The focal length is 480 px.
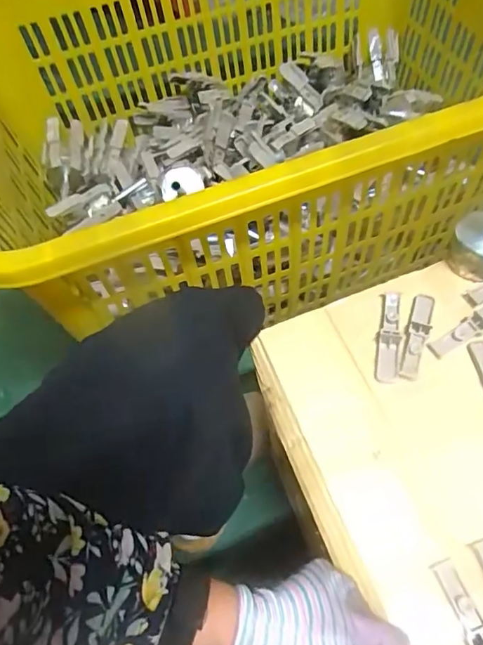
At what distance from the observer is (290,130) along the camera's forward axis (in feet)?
2.63

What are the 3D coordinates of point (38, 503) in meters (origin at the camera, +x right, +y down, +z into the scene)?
(-0.122, 0.111, 0.297)

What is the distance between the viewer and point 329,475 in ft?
1.37

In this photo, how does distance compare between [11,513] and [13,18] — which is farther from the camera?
[13,18]

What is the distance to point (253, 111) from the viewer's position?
853 mm

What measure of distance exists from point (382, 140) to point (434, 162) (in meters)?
0.13

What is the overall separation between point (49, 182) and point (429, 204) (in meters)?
0.62

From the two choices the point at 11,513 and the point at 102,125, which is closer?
the point at 11,513

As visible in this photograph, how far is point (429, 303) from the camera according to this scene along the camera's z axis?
482 mm

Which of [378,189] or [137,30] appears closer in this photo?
[378,189]

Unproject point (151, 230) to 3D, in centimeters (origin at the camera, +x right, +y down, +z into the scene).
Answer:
(-7.8, -8.2, 43.6)

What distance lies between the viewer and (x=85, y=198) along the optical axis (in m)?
0.76

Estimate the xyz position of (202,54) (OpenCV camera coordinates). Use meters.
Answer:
(-0.064, -0.474, 0.865)

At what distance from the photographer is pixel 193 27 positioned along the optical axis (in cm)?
86.9

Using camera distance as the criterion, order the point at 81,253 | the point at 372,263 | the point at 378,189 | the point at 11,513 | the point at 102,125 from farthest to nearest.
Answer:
the point at 102,125 → the point at 372,263 → the point at 378,189 → the point at 81,253 → the point at 11,513

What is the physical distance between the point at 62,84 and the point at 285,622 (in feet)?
2.81

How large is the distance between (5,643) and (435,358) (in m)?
0.40

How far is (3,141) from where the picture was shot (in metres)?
0.74

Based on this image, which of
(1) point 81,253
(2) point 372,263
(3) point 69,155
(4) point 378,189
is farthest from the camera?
(3) point 69,155

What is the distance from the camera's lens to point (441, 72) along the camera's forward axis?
0.86 m

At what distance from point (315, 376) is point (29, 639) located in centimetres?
29.5

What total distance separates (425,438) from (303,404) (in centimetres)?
11.4

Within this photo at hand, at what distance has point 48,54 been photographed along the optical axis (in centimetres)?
78.2
